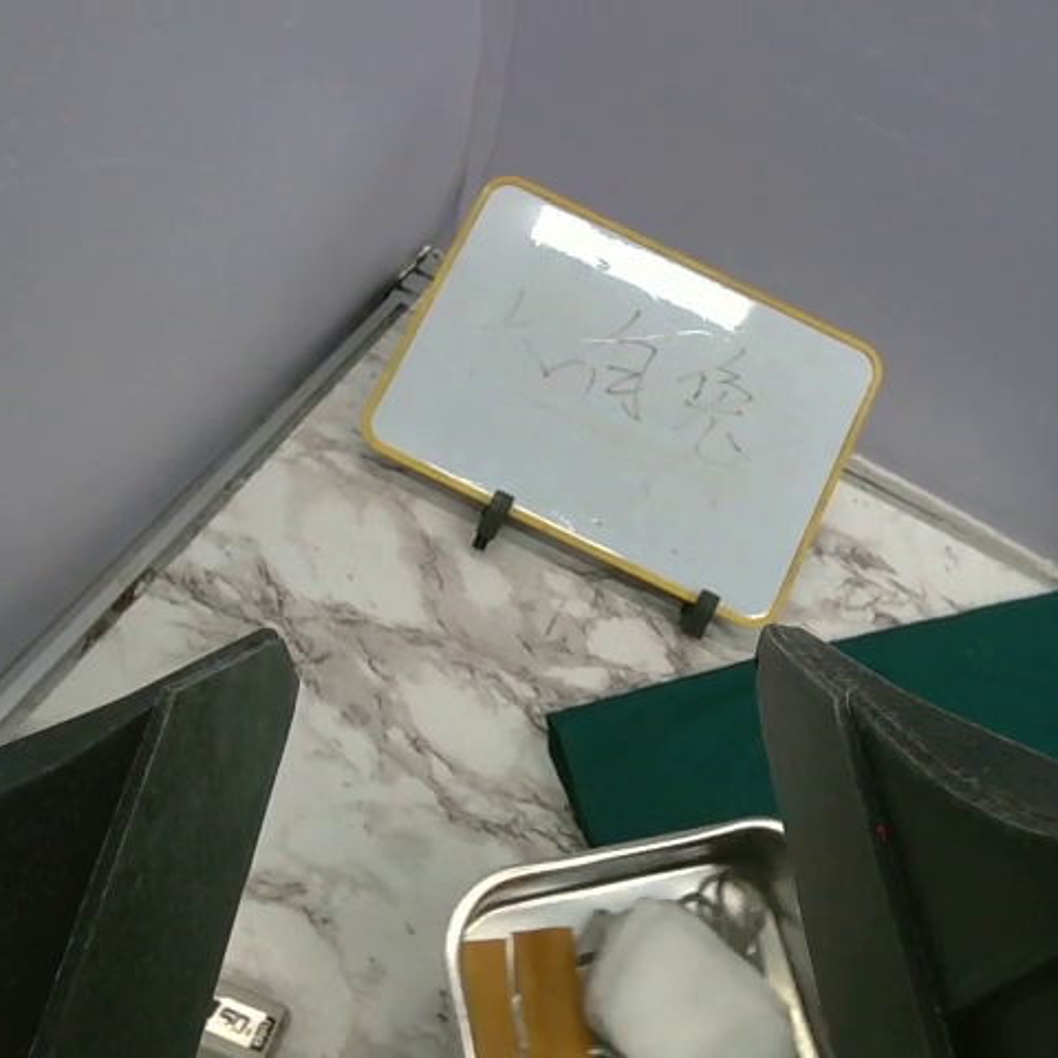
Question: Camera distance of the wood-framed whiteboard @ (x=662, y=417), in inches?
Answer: 22.5 in

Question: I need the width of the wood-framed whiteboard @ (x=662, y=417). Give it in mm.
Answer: 210 mm

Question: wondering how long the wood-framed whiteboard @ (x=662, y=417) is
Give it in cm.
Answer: 29.7 cm

